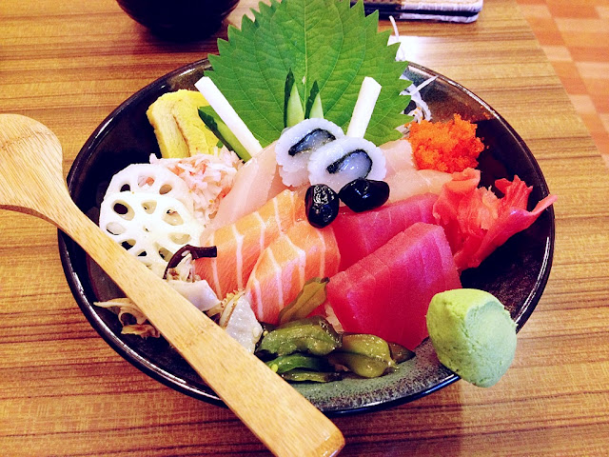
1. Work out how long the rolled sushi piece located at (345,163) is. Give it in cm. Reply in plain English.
The physical length of the rolled sushi piece located at (345,163) comes to roughly 3.4 cm.
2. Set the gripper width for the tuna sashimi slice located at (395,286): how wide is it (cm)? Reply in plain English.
The physical width of the tuna sashimi slice located at (395,286) comes out to 3.9 cm.
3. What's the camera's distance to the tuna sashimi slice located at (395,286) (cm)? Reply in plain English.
The z-distance from the camera to the tuna sashimi slice located at (395,286) is 26.3 cm.
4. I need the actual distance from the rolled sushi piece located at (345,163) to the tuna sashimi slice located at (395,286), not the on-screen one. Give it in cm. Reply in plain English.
The actual distance between the rolled sushi piece located at (345,163) and the tuna sashimi slice located at (395,286) is close to 6.3 cm.
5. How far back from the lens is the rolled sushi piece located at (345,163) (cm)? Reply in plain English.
The rolled sushi piece located at (345,163) sits 29.5 cm from the camera.
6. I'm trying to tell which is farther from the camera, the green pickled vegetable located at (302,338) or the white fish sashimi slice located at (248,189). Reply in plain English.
In this photo, of the green pickled vegetable located at (302,338) and the white fish sashimi slice located at (248,189), the more distant one is the white fish sashimi slice.
